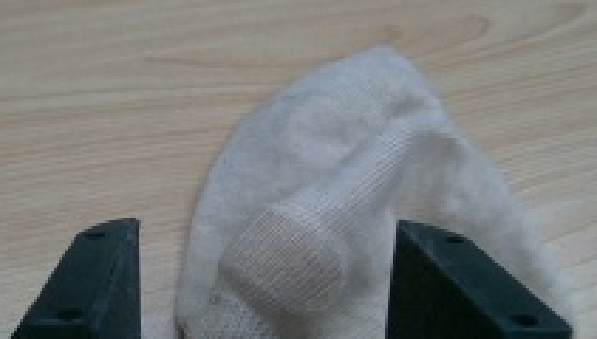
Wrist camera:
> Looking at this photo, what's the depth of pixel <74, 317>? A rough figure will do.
7 centimeters.
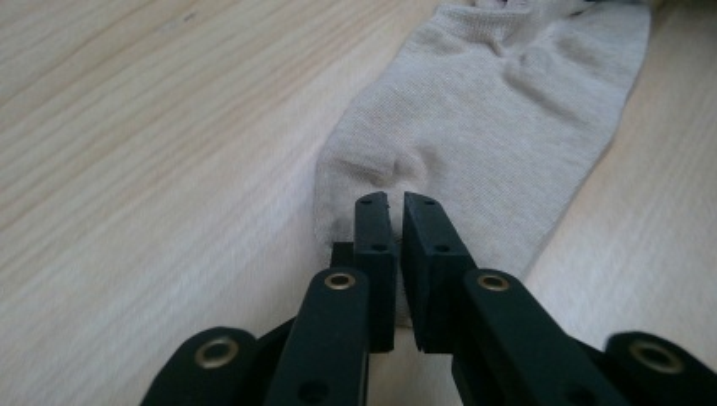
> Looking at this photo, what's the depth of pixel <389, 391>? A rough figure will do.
10 centimeters.
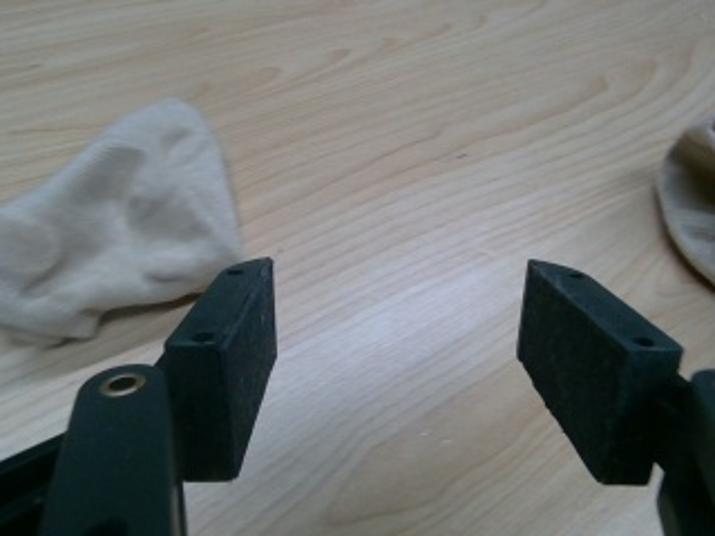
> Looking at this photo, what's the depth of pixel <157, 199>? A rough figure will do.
16 centimeters.
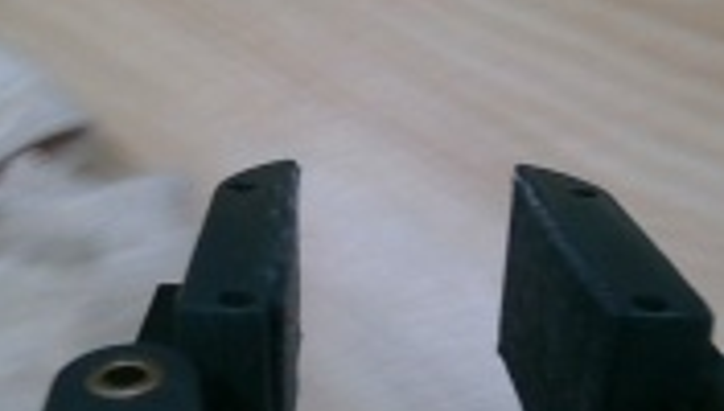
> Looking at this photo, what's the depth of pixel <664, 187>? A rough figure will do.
17 centimeters.
